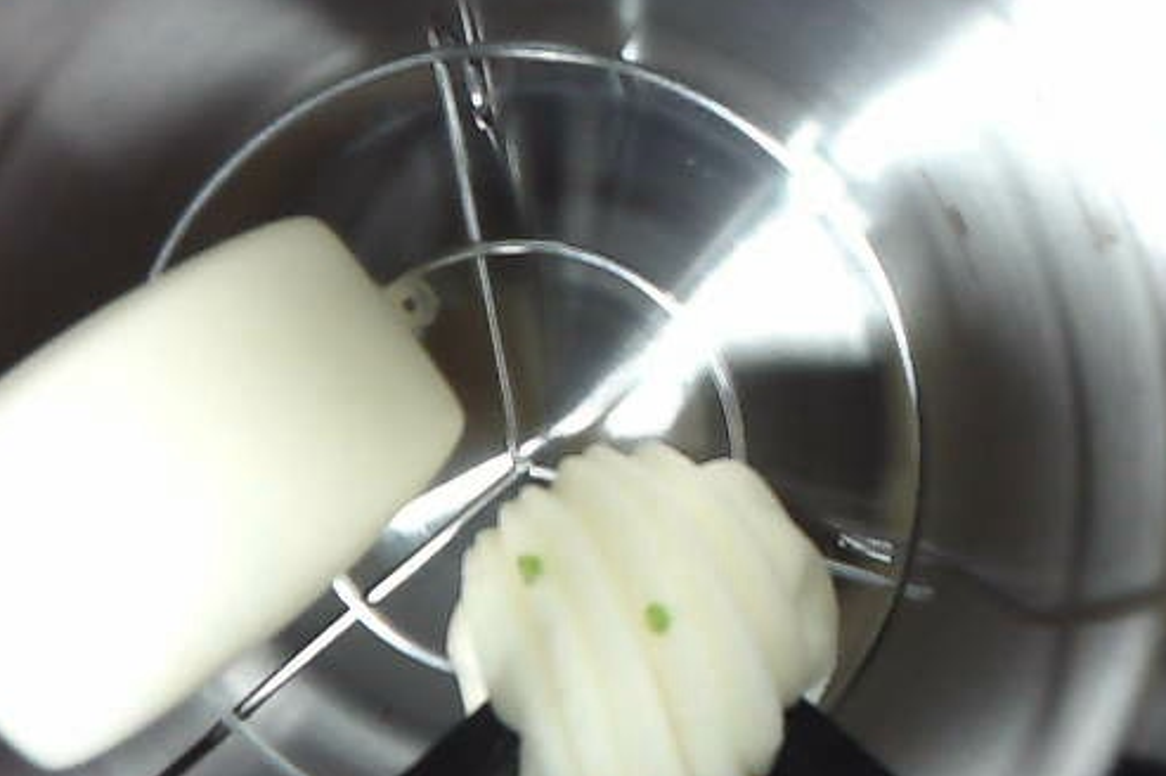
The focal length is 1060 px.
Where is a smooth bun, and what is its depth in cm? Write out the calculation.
Position in the image: (147, 509)
Endpoints: (49, 344), (269, 637)
Apparent size = sqrt((269 - 49)^2 + (637 - 344)^2) = 366 px
True size: about 3.5 cm
Distance = focal length * true size / apparent size = 1060 * 3.5 / 366 = 10.1 cm
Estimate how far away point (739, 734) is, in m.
0.11
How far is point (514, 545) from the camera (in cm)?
11.7
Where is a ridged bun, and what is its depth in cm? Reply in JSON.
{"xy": [644, 696], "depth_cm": 10.7}
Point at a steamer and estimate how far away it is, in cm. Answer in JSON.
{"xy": [1096, 367], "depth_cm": 14.4}
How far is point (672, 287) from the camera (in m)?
0.18
